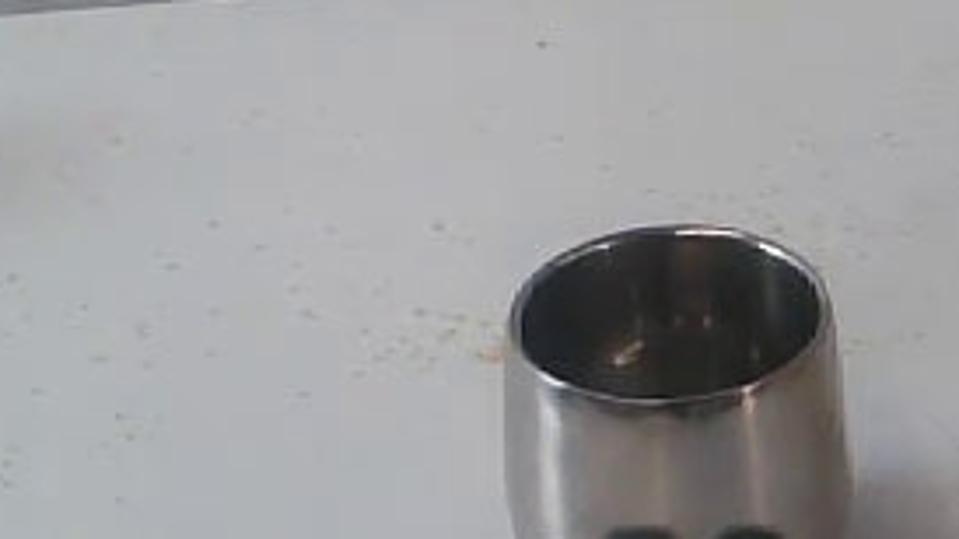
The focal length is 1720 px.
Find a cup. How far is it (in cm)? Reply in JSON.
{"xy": [670, 351], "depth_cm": 38.6}
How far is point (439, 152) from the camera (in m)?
0.588
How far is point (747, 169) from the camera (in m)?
0.561
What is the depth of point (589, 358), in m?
0.377
